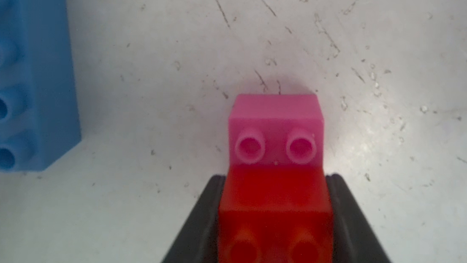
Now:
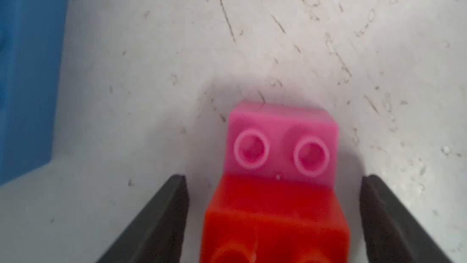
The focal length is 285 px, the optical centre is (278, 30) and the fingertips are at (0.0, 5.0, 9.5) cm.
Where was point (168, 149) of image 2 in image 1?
[180, 123]
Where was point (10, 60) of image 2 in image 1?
[28, 69]
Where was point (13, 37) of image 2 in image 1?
[25, 49]
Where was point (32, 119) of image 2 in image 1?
[59, 111]
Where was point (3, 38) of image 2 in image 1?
[16, 51]
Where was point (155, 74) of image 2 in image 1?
[160, 62]
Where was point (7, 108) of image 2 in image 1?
[36, 108]
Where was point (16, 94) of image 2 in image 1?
[40, 96]
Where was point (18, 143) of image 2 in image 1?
[52, 133]
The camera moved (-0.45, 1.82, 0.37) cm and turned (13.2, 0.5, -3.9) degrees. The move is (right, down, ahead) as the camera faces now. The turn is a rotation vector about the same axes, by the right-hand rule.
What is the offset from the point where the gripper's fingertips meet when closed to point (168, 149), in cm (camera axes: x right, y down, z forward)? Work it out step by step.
Same point in image 1: (180, 123)
Lens distortion: small
Without the rotation = (180, 123) rotated by (-13.2, -0.5, 3.9) degrees = (157, 195)
Parallax in y = 195 - 149 = 46 px
Pixels from centre = 195 - 30 = 165 px
Depth = (focal length * move down - pixels from centre * move ahead) / parallax = (285 * 1.82 - 165 * 0.37) / 46 = (518.7 - 61.05) / 46 = 457.65 / 46 = 9.9 cm
Right of the camera ~ -3.8 cm
Down from the camera ~ 3.9 cm
Offset = (right, down, depth) - fingertips = (-3.8, 3.9, 9.9) - (0.0, 5.0, 9.5) = (-3.8, -1.1, 0.4) cm
If I closed now, would that point be between the fingertips? maybe
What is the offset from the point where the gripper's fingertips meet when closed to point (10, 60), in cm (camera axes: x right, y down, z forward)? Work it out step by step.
Same point in image 1: (28, 69)
Lens distortion: small
Without the rotation = (28, 69) rotated by (-13.2, -0.5, 3.9) degrees = (5, 121)
Parallax in y = 121 - 60 = 61 px
Pixels from centre = 121 - 30 = 91 px
Depth = (focal length * move down - pixels from centre * move ahead) / parallax = (285 * 1.82 - 91 * 0.37) / 61 = (518.7 - 33.67) / 61 = 485.03 / 61 = 8.0 cm
Right of the camera = (x - centre x) * depth / focal length = (10 - 278) * 8.0 / 285 = -7.5 cm
Down from the camera = (y - centre y) * depth / focal length = (60 - 30) * 8.0 / 285 = 0.8 cm
Offset = (right, down, depth) - fingertips = (-7.5, 0.8, 8.0) - (0.0, 5.0, 9.5) = (-7.5, -4.2, -1.5) cm
If I closed now, would that point be between the fingertips? no
